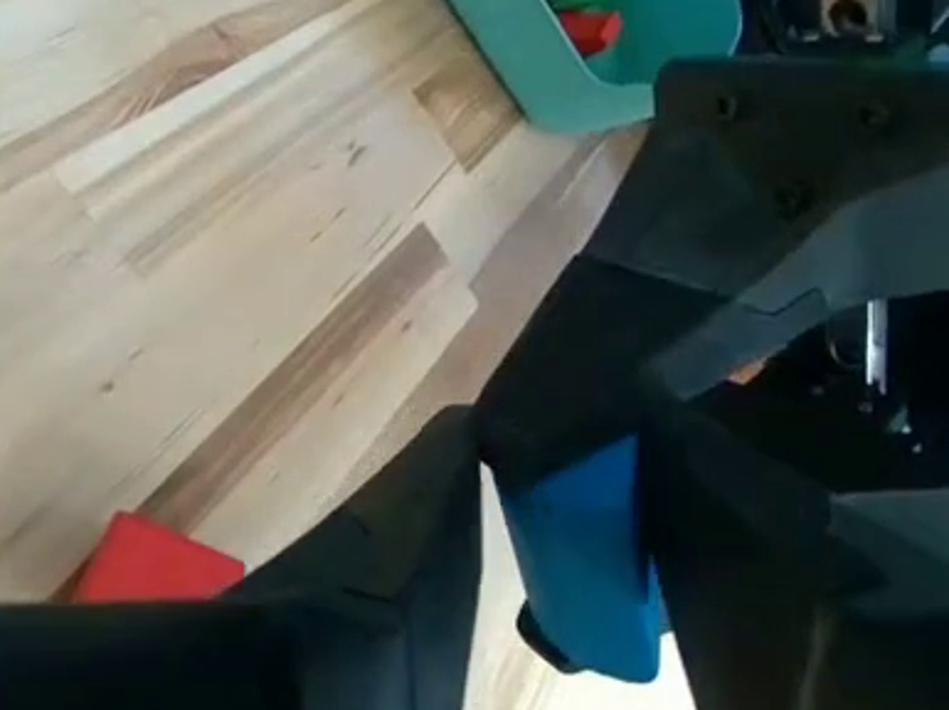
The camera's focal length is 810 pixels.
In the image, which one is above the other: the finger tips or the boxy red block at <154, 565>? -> The finger tips.
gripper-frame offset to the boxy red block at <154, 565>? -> Left: 9.6 cm, down: 7.6 cm, forward: 6.6 cm.
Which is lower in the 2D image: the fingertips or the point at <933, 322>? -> The fingertips.
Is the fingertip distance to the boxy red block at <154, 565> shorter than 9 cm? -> No.
